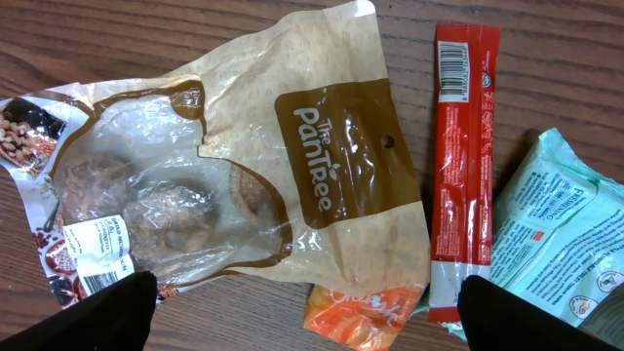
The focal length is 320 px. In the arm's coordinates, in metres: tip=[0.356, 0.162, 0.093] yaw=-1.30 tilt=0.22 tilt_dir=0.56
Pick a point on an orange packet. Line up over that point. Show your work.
Orange packet: pixel (361, 314)
Spot straight below the gripper: (318, 214)
Gap right in the picture ≈ 0.024 m
Gap up in the picture ≈ -0.062 m
Picture right, in the arm's axes = (cos(yaw), sin(yaw)) = (cos(-1.30), sin(-1.30)) = (0.267, -0.964)
Picture up, in the arm's axes = (-sin(yaw), cos(yaw)) = (0.964, 0.267)
Move = gap right · picture right + gap up · picture up = 0.024 · (0.267, -0.964) + (-0.062) · (0.964, 0.267) = (-0.053, -0.040) m
Target = tip + move = (0.356, 0.162) + (-0.053, -0.040) = (0.303, 0.122) m
Distance to move = √((-0.053)² + (-0.040)²) = 0.066 m
Lined up before the move (within 0.02 m)? 0.066 ≥ 0.02, so no
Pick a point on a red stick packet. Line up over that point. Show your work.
Red stick packet: pixel (463, 166)
Spot straight below the gripper: (318, 214)
Gap right in the picture ≈ 0.074 m
Gap up in the picture ≈ 0.024 m
Picture right, in the arm's axes = (cos(yaw), sin(yaw)) = (cos(-1.30), sin(-1.30)) = (0.267, -0.964)
Picture up, in the arm's axes = (-sin(yaw), cos(yaw)) = (0.964, 0.267)
Move = gap right · picture right + gap up · picture up = 0.074 · (0.267, -0.964) + 0.024 · (0.964, 0.267) = (0.043, -0.065) m
Target = tip + move = (0.356, 0.162) + (0.043, -0.065) = (0.399, 0.097) m
Distance to move = √(0.043² + (-0.065)²) = 0.078 m
Lined up before the move (within 0.02 m)? 0.078 ≥ 0.02, so no
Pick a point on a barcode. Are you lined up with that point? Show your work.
Barcode: pixel (453, 72)
Spot straight below the gripper: (318, 214)
Gap right in the picture ≈ 0.068 m
Gap up in the picture ≈ 0.070 m
Picture right, in the arm's axes = (cos(yaw), sin(yaw)) = (cos(-1.30), sin(-1.30)) = (0.267, -0.964)
Picture up, in the arm's axes = (-sin(yaw), cos(yaw)) = (0.964, 0.267)
Move = gap right · picture right + gap up · picture up = 0.068 · (0.267, -0.964) + 0.070 · (0.964, 0.267) = (0.086, -0.047) m
Target = tip + move = (0.356, 0.162) + (0.086, -0.047) = (0.442, 0.115) m
Distance to move = √(0.086² + (-0.047)²) = 0.098 m
Lined up (within 0.02 m)? 0.098 ≥ 0.02, so no
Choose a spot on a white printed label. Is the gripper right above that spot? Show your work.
White printed label: pixel (96, 255)
Spot straight below the gripper: (318, 214)
Gap right in the picture ≈ -0.125 m
Gap up in the picture ≈ -0.030 m
Picture right, in the arm's axes = (cos(yaw), sin(yaw)) = (cos(-1.30), sin(-1.30)) = (0.267, -0.964)
Picture up, in the arm's axes = (-sin(yaw), cos(yaw)) = (0.964, 0.267)
Move = gap right · picture right + gap up · picture up = -0.125 · (0.267, -0.964) + (-0.030) · (0.964, 0.267) = (-0.062, 0.112) m
Target = tip + move = (0.356, 0.162) + (-0.062, 0.112) = (0.294, 0.274) m
Distance to move = √((-0.062)² + 0.112²) = 0.128 m
Lined up (within 0.02 m)? 0.128 ≥ 0.02, so no
